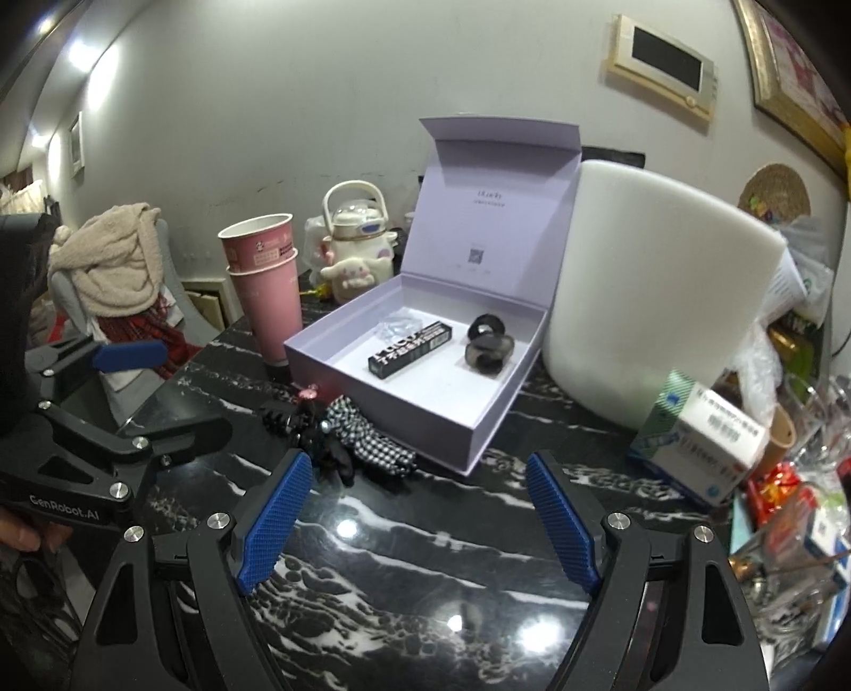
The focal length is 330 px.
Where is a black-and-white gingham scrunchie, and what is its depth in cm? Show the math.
Pixel: (356, 432)
Edges: (355, 456), (377, 431)
Apparent size = √((377 - 355)² + (456 - 431)²) = 33 px
Physical size ≈ 2.8 cm
Depth = focal length · physical size / apparent size = 330 · 2.8 / 33 = 28.0 cm
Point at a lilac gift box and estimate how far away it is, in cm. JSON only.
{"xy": [494, 207], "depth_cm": 39.3}
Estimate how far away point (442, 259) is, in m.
0.440
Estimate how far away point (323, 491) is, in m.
0.252
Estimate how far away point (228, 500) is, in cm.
23.5
